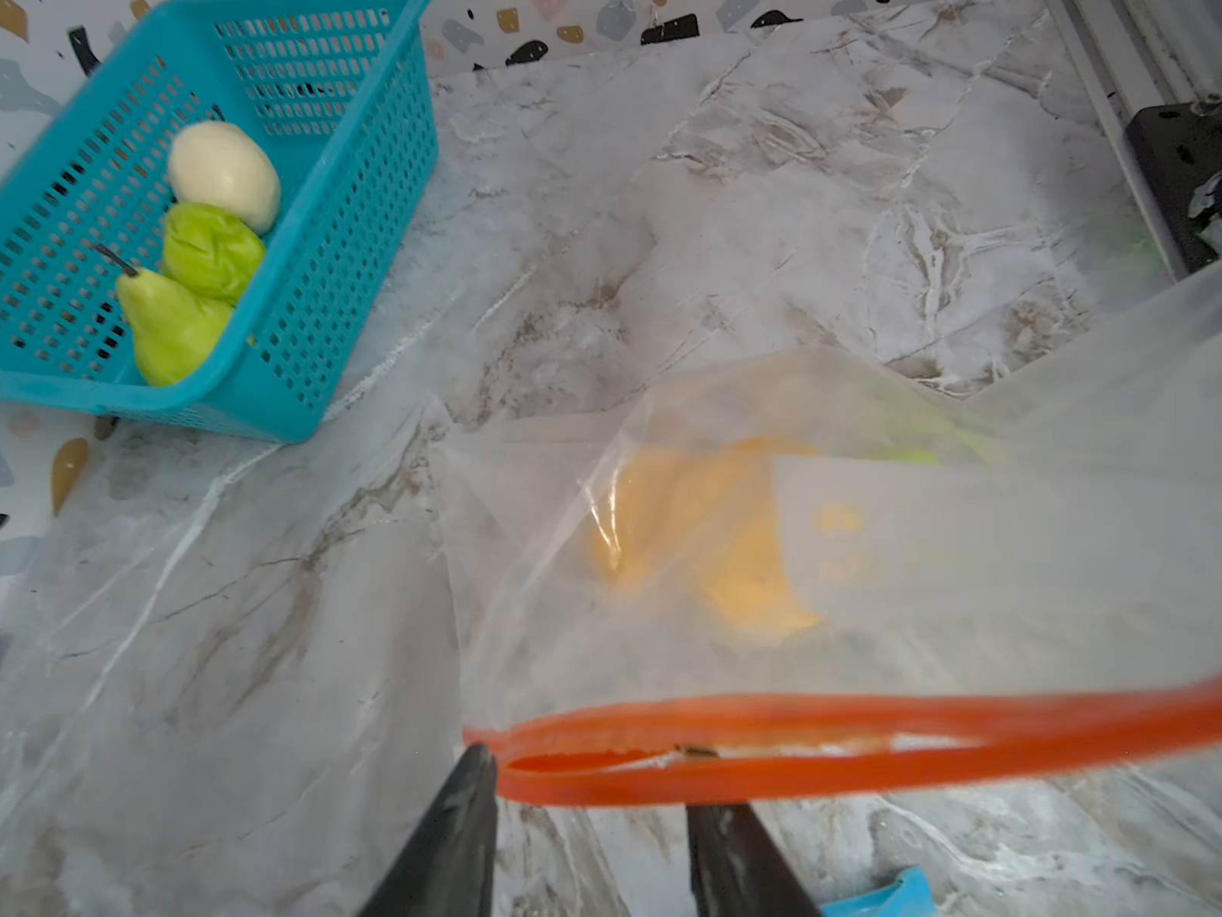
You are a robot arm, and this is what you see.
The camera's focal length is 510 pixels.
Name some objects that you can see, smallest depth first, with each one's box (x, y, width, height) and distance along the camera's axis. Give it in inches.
1. green pear: [115, 268, 119, 119], 12.7 in
2. white egg: [168, 121, 113, 114], 15.5 in

